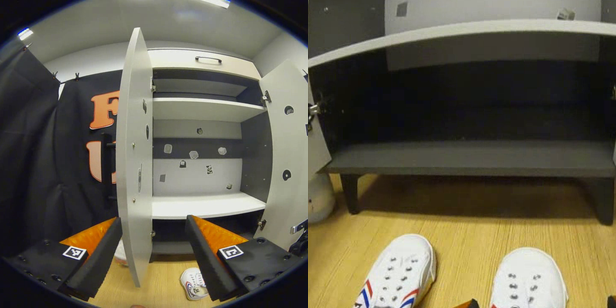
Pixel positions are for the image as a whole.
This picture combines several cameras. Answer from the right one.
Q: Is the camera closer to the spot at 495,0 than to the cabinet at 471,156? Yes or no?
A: no
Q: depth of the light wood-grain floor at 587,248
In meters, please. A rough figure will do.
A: Looks like 0.33 m.
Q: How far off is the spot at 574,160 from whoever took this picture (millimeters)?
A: It's 330 mm away.
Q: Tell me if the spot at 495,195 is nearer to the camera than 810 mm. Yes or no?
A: yes
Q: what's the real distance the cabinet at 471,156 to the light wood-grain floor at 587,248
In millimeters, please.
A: 231 mm
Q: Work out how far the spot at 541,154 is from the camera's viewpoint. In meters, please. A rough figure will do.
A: Looks like 0.36 m.
